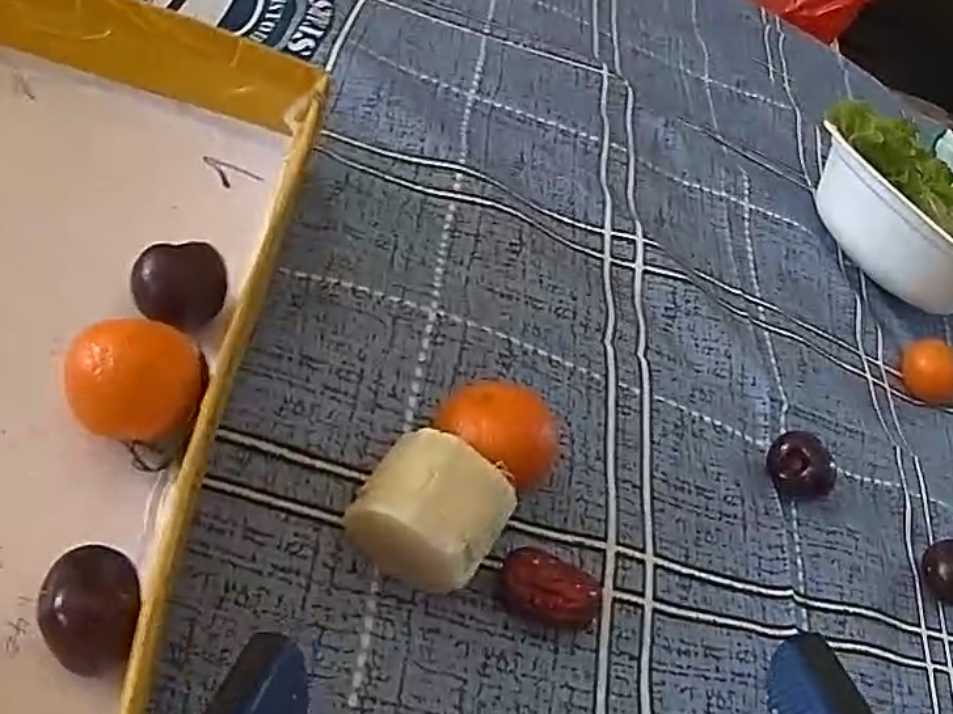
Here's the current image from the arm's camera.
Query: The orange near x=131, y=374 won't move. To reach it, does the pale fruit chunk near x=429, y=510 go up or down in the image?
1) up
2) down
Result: 1
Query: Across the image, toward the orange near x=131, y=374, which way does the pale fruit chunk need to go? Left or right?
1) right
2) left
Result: 2
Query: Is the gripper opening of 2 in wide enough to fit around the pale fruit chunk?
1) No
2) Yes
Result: 2
